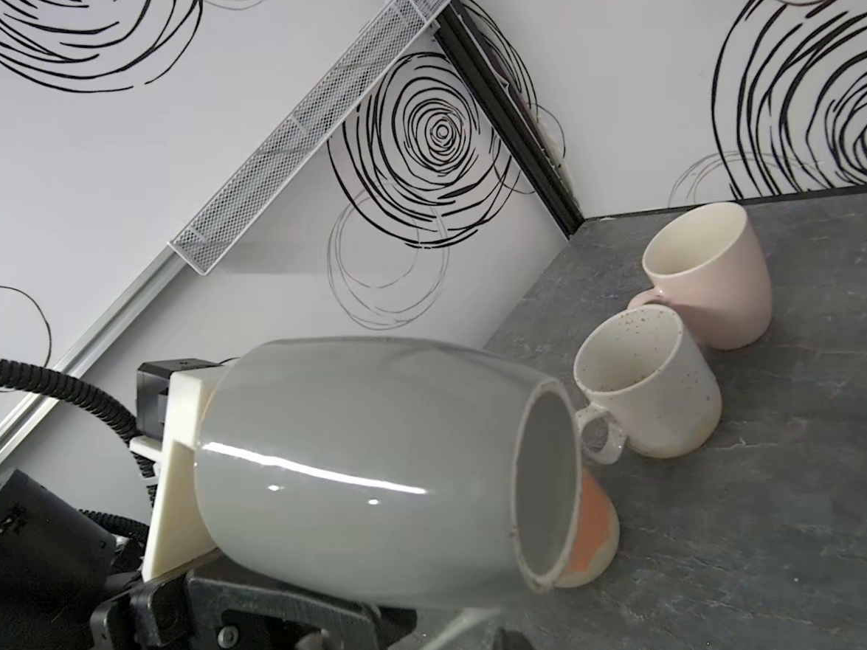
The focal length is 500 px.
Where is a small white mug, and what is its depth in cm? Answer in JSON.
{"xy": [629, 390], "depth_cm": 36.8}
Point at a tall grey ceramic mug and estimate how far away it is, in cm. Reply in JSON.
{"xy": [387, 464], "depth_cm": 12.0}
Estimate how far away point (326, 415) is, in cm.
13.2
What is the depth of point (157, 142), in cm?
60.9
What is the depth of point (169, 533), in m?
0.183
